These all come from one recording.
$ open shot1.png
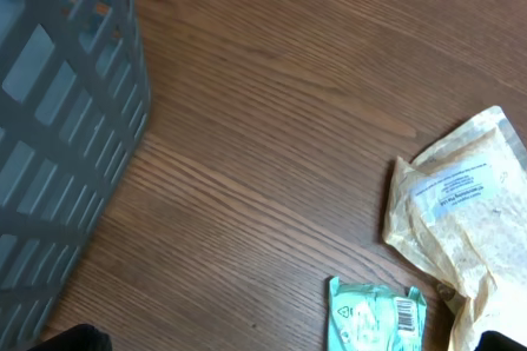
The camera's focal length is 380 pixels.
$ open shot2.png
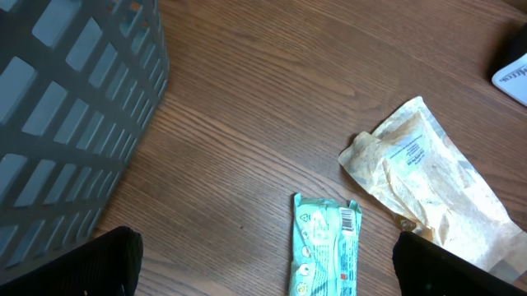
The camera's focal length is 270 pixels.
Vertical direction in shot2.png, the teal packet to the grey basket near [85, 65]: up.
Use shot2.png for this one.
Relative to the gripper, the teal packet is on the right.
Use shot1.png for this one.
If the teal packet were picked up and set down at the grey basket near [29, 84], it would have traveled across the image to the left.
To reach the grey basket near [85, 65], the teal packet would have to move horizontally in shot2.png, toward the left.
